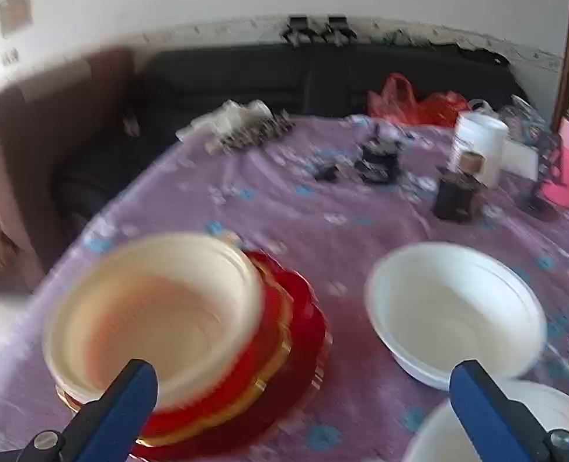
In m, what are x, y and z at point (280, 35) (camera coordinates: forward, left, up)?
(1.576, 0.029, 0.956)

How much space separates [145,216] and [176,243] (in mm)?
223

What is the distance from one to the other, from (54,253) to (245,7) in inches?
56.66

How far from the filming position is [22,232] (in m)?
1.147

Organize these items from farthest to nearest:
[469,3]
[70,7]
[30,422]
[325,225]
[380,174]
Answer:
1. [70,7]
2. [469,3]
3. [380,174]
4. [325,225]
5. [30,422]

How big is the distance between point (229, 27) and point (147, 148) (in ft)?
2.409

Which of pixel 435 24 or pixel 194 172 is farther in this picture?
pixel 435 24

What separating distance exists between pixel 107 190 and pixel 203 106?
23.09 inches

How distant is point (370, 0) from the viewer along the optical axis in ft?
4.735

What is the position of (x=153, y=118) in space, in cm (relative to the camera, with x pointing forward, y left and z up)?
(157.9, 62.2, 54.2)

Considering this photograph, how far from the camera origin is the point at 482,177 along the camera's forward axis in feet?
1.656

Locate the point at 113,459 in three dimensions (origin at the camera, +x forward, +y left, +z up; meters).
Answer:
(0.070, 0.045, -0.056)

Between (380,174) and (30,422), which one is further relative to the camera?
(380,174)

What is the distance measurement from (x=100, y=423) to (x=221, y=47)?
5.906 ft

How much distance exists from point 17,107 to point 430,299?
136.6 centimetres

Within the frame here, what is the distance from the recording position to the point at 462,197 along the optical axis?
1.365 ft

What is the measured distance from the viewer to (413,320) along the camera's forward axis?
0.293m

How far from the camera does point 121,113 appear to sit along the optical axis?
1.599 m

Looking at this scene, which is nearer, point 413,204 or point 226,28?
point 413,204

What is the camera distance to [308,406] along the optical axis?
240 mm

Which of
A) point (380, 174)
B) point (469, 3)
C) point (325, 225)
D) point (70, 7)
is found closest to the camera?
point (325, 225)

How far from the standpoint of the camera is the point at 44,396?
0.231m

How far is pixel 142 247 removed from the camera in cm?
25.5
